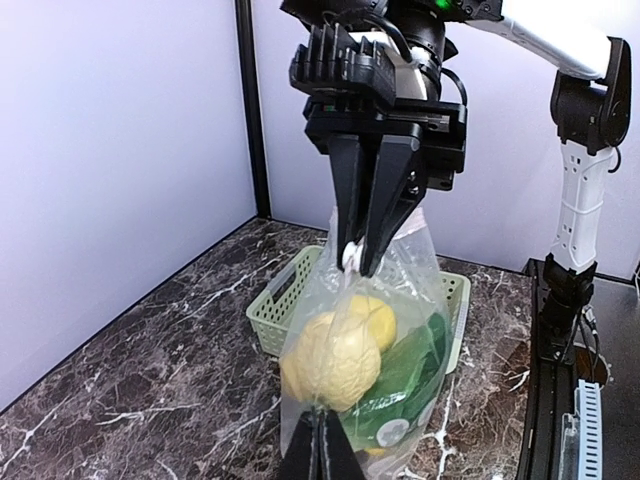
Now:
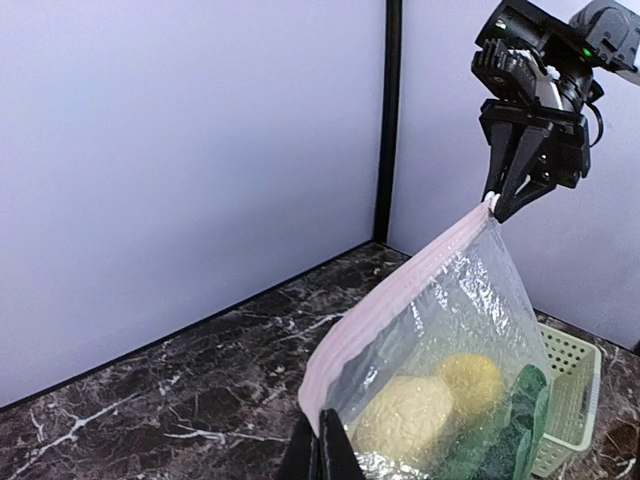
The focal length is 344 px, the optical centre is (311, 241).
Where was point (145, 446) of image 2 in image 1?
[83, 438]
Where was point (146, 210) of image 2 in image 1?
[41, 234]
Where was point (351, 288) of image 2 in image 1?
[236, 263]
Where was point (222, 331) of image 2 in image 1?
[129, 326]
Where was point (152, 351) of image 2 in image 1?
[75, 357]
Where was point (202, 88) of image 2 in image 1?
[67, 116]
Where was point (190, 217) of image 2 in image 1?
[79, 231]
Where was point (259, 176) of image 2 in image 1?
[133, 181]
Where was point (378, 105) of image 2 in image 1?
[238, 91]
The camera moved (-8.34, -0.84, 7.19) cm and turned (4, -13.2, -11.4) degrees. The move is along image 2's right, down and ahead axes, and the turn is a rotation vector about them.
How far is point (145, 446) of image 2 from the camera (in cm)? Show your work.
Same point in image 1: (83, 438)
Lens distortion: too large to triangulate
Estimated depth ≈ 34.2 cm
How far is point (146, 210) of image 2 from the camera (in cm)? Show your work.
Same point in image 1: (41, 234)
Lens distortion: too large to triangulate
Estimated depth ≈ 47.3 cm
